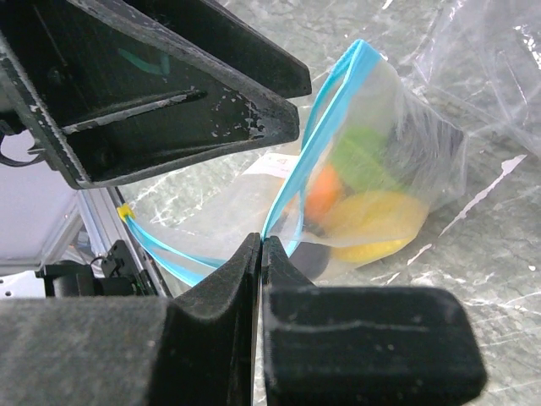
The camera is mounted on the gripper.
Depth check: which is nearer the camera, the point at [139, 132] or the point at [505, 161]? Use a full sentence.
In the depth comparison of the point at [139, 132] and the point at [505, 161], the closer one is the point at [139, 132].
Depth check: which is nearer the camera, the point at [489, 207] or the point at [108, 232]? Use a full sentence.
In the depth comparison of the point at [489, 207] and the point at [108, 232], the closer one is the point at [489, 207].
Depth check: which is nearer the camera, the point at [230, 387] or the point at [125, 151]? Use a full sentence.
In the depth comparison of the point at [230, 387] and the point at [125, 151], the closer one is the point at [230, 387].
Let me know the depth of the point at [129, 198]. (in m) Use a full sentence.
The point at [129, 198] lies at roughly 0.601 meters from the camera.
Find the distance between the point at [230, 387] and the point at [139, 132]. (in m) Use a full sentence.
The 3D distance between the point at [230, 387] and the point at [139, 132] comes to 0.097 meters.
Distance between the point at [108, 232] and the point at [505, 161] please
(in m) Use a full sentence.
Going straight from the point at [108, 232] to the point at [505, 161] covers 0.617 meters.
